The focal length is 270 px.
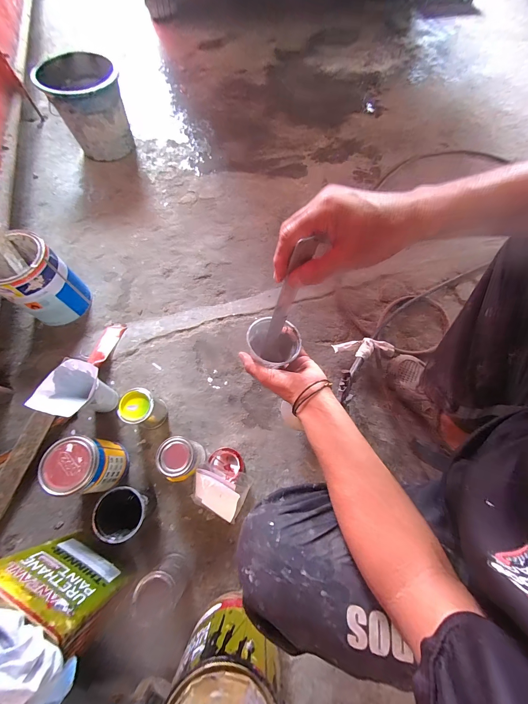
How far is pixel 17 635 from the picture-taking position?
316 millimetres

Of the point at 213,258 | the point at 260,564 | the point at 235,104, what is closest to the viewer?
the point at 260,564

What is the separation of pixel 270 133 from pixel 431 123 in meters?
0.699

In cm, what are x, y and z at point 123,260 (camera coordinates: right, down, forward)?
(-46.9, -30.5, 91.1)

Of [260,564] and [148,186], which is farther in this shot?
[148,186]

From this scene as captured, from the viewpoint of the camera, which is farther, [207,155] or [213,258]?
[207,155]

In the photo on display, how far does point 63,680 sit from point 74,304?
0.768 metres

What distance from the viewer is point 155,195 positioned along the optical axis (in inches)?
40.78

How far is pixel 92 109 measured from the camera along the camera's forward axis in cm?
92.1

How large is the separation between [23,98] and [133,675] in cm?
190.0

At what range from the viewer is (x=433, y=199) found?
0.249m

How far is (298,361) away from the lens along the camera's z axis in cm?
47.5

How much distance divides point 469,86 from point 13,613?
90.85 inches

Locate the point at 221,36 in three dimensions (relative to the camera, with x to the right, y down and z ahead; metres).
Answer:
(-0.248, -1.853, 1.600)

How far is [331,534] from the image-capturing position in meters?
0.310

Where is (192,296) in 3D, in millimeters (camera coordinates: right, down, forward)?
(-229, -178, 869)

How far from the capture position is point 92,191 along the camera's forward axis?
1.033 m

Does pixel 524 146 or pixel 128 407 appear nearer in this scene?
pixel 128 407

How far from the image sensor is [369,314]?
31.39 inches

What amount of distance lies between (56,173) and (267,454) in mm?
1320

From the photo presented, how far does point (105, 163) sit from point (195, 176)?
36.3cm

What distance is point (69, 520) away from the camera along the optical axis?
58.3 centimetres

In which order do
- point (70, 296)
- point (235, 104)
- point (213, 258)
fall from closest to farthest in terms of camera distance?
point (70, 296) → point (213, 258) → point (235, 104)
